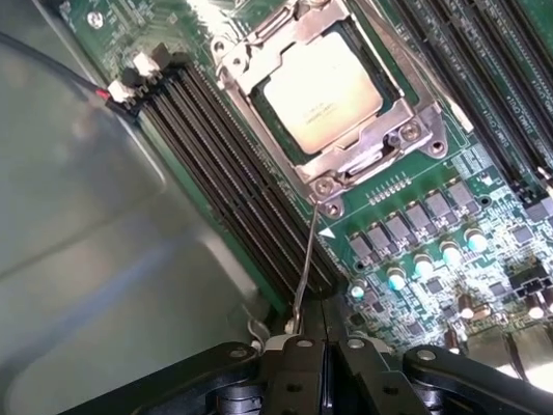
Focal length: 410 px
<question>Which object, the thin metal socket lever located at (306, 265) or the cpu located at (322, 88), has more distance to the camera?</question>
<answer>The thin metal socket lever.</answer>
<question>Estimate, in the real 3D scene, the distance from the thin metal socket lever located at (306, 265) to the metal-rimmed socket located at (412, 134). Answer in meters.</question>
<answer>0.082m.</answer>
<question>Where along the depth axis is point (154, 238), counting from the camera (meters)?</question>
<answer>0.193m.</answer>
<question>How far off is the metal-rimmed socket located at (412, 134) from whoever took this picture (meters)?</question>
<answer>0.171m.</answer>
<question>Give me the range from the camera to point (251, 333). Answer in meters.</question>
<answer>0.213m.</answer>
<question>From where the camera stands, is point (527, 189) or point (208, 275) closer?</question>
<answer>Point (527, 189).</answer>
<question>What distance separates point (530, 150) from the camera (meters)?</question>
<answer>0.161m.</answer>
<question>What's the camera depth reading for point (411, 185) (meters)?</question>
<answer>0.184m.</answer>
